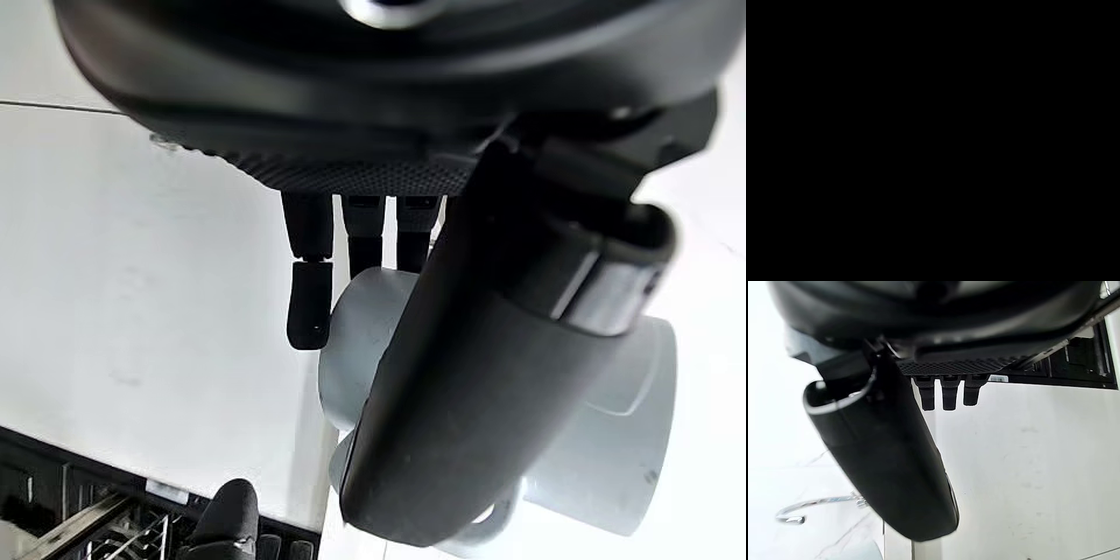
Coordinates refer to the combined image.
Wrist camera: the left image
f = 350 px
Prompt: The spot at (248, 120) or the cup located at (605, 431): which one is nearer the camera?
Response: The spot at (248, 120).

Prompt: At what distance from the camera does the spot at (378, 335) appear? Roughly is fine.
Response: 13 centimeters.

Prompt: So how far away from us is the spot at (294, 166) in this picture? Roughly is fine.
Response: 8 centimeters.

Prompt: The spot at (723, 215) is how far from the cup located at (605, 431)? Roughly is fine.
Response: 42 centimeters.

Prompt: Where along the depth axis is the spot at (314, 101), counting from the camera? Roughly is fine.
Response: 4 centimeters.

